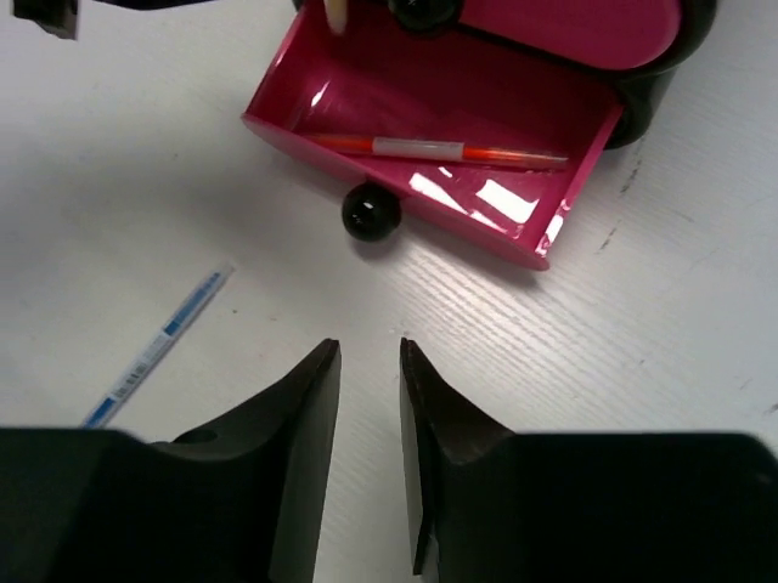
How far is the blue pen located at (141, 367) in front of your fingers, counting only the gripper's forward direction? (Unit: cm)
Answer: It's 6.2 centimeters.
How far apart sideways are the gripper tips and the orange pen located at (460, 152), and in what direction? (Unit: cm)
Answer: Approximately 4.2 centimeters right.
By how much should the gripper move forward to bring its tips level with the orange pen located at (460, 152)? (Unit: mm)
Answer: Something like 134 millimeters.
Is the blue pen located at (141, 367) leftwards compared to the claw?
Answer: Yep
